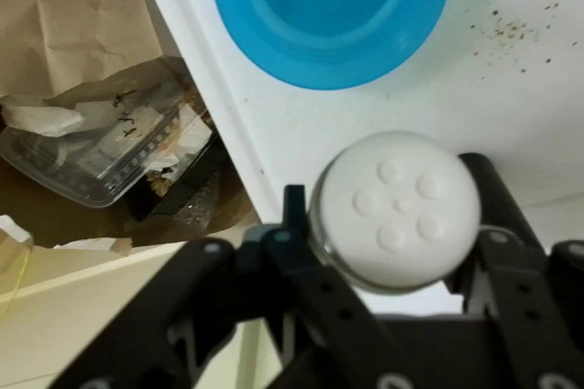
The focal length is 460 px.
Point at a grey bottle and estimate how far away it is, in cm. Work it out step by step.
Location: (399, 210)
Opposite edges: (331, 163), (462, 261)
Span in the image = √((462 - 331)² + (261 - 163)²) = 164 px
Actual span ≈ 4.0 cm
Depth = focal length × actual span / span in the image = 460 × 4.0 / 164 = 11.2 cm
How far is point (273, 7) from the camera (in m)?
0.278
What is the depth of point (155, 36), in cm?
44.4
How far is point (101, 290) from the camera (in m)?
0.992
